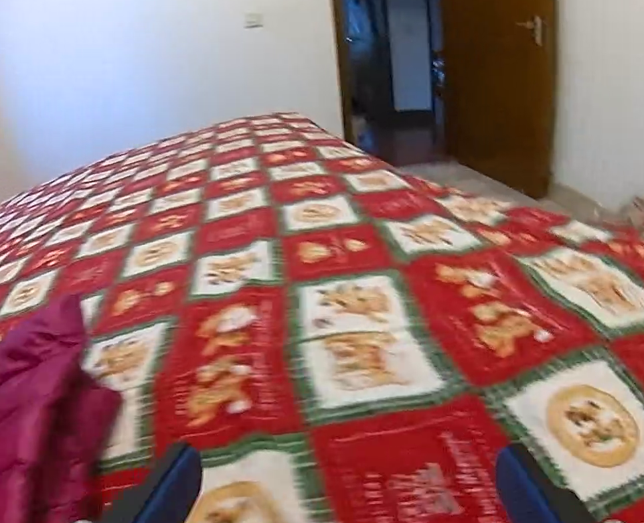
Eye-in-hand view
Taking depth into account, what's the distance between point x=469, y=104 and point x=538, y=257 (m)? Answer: 2.39
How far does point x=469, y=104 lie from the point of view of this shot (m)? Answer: 2.36
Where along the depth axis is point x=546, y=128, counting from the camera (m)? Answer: 1.81
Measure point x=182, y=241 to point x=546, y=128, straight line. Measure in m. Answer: 2.01
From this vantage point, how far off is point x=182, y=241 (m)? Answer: 0.46
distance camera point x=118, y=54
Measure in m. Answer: 1.80
